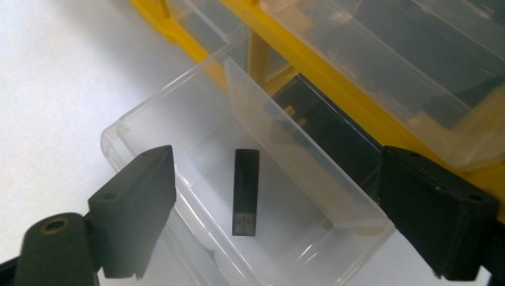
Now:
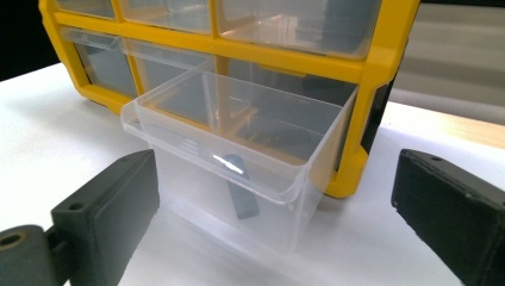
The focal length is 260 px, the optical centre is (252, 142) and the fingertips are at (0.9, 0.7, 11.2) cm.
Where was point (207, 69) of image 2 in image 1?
[236, 49]
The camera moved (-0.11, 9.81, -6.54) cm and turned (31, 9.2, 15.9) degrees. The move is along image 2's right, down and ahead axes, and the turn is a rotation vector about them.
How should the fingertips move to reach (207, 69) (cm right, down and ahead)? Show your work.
Same point in image 1: (236, 49)
Lens distortion: small
Corrected for the turn = (236, 49) rotated by (-31, -9.2, -15.9) degrees = (189, 206)
Parallax in y = 206 - 69 = 137 px
Pixels from centre = 206 - 142 = 64 px
Depth = (focal length · move down - pixels from centre · move ahead) / parallax = (260 · 9.81 - 64 · (-6.54)) / 137 = (2550.6 - (-418.56)) / 137 = 2969.16 / 137 = 21.7 cm
Right of the camera = (x - centre x) · depth / focal length = (207 - 252) · 21.7 / 260 = -3.8 cm
Down from the camera = (y - centre y) · depth / focal length = (69 - 142) · 21.7 / 260 = -6.1 cm
Offset = (right, down, depth) - fingertips = (-3.8, -6.1, 21.7) - (0.9, 0.7, 11.2) = (-4.7, -6.8, 10.5) cm
Between the fingers? no
